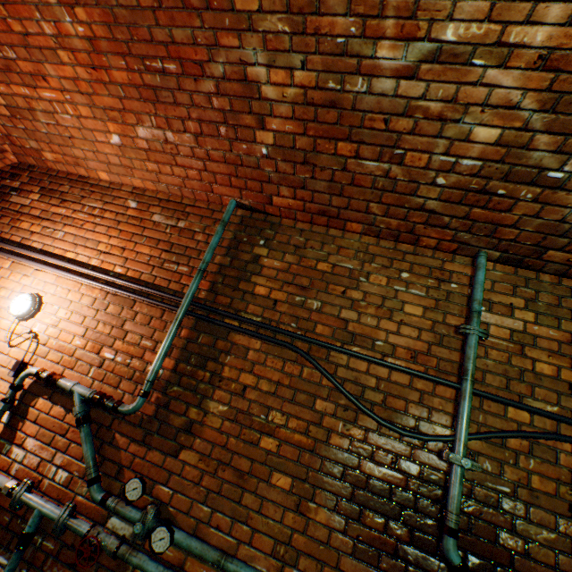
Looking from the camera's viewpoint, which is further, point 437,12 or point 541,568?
point 541,568

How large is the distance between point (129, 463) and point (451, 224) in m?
3.04

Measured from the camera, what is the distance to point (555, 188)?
69.5 inches

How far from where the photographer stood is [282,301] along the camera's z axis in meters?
2.46

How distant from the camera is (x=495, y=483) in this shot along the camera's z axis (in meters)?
1.83

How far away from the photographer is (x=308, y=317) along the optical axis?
238cm

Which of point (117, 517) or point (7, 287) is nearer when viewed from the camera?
point (117, 517)

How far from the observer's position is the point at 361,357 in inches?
85.6

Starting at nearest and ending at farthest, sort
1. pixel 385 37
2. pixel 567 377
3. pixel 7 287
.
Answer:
pixel 385 37
pixel 567 377
pixel 7 287

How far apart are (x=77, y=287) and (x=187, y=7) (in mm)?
2444

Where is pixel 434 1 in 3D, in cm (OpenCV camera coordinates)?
(67, -128, 128)

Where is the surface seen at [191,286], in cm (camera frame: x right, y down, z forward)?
(-82, 0, 250)

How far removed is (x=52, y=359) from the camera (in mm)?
2518

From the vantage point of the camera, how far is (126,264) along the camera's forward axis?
2.79 metres

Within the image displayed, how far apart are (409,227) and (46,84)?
3.32m

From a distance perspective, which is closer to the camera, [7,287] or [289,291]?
[289,291]

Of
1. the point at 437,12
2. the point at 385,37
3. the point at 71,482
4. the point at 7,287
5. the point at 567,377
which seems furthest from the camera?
the point at 7,287

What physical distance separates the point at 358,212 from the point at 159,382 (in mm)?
2166

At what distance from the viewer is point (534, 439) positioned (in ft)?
6.20

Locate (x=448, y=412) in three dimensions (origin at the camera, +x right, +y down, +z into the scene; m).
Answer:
(1.14, 0.89, 2.01)

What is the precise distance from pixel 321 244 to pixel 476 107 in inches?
55.5

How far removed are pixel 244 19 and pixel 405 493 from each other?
9.91ft

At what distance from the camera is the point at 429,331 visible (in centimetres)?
222
